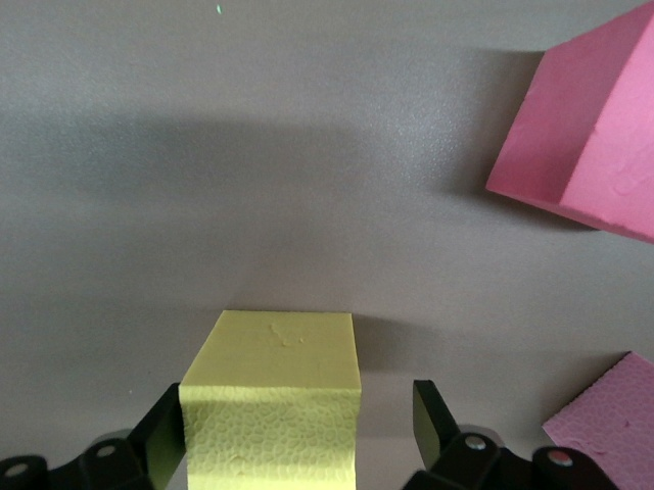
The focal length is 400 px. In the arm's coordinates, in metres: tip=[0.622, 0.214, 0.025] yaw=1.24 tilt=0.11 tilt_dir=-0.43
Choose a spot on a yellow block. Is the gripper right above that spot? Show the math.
Yellow block: at (274, 408)
Spot straight below the gripper: (303, 390)
Offset right in the picture ≈ -0.006 m
Offset up in the picture ≈ 0.018 m (as if seen from straight overhead; perspective puts the point's pixel below the landing spot)
Picture right, in the arm's axes = (cos(yaw), sin(yaw)) = (cos(1.24), sin(1.24)) = (0.325, 0.946)
Picture up, in the arm's axes = (-sin(yaw), cos(yaw)) = (-0.946, 0.325)
Move = offset right * picture right + offset up * picture up = -0.006 * (0.325, 0.946) + 0.018 * (-0.946, 0.325) = (-0.019, 0.000) m
New position = tip + move = (0.622, 0.214) + (-0.019, 0.000) = (0.603, 0.214) m
Length of the move = sqrt((-0.019)^2 + 0.000^2) = 0.019 m
Lined up (within 0.02 m)? 0.019 < 0.02, so yes
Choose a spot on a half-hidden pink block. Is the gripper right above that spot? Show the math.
Half-hidden pink block: at (612, 419)
Spot straight below the gripper: (303, 390)
Offset right in the picture ≈ 0.141 m
Offset up in the picture ≈ -0.025 m
Picture right, in the arm's axes = (cos(yaw), sin(yaw)) = (cos(1.24), sin(1.24)) = (0.325, 0.946)
Picture up, in the arm's axes = (-sin(yaw), cos(yaw)) = (-0.946, 0.325)
Move = offset right * picture right + offset up * picture up = 0.141 * (0.325, 0.946) + (-0.025) * (-0.946, 0.325) = (0.069, 0.125) m
New position = tip + move = (0.622, 0.214) + (0.069, 0.125) = (0.691, 0.339) m
Length of the move = sqrt(0.069^2 + 0.125^2) = 0.143 m
Lined up (within 0.02 m)? 0.143 >= 0.02, so no
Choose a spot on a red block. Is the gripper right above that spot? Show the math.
Red block: at (582, 133)
Spot straight below the gripper: (303, 390)
Offset right in the picture ≈ 0.088 m
Offset up in the picture ≈ 0.101 m
Picture right, in the arm's axes = (cos(yaw), sin(yaw)) = (cos(1.24), sin(1.24)) = (0.325, 0.946)
Picture up, in the arm's axes = (-sin(yaw), cos(yaw)) = (-0.946, 0.325)
Move = offset right * picture right + offset up * picture up = 0.088 * (0.325, 0.946) + 0.101 * (-0.946, 0.325) = (-0.067, 0.116) m
New position = tip + move = (0.622, 0.214) + (-0.067, 0.116) = (0.555, 0.330) m
Length of the move = sqrt((-0.067)^2 + 0.116^2) = 0.134 m
Lined up (within 0.02 m)? 0.134 >= 0.02, so no
